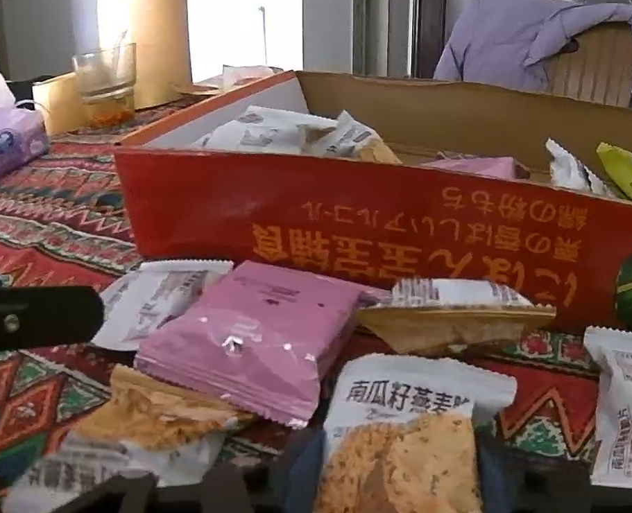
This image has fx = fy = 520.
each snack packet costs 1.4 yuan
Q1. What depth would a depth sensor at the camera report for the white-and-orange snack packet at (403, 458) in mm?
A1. Depth: 124 millimeters.

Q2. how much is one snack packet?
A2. one snack packet costs 1.4 yuan.

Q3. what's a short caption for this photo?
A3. snack packets scattered on a patterned tablecloth

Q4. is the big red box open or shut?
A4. open

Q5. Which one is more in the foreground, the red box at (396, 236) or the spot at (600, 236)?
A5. The closer one is the spot at (600, 236).

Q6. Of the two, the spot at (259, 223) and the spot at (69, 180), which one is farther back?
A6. I'd go with the spot at (69, 180).

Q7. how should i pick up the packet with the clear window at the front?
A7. grip it gently by the edges so what's inside doesn't get crushed.

